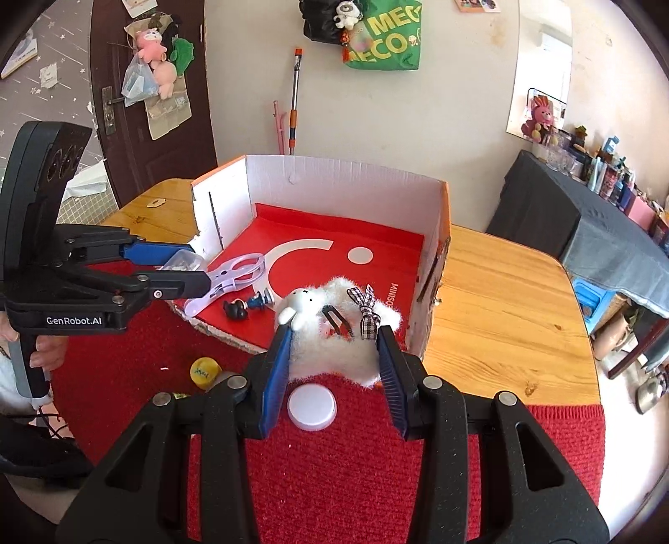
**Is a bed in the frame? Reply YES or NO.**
NO

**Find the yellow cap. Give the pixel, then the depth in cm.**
[205, 370], 19.9 cm

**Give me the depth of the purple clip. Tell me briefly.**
The purple clip has a depth from the camera of 27.2 cm.

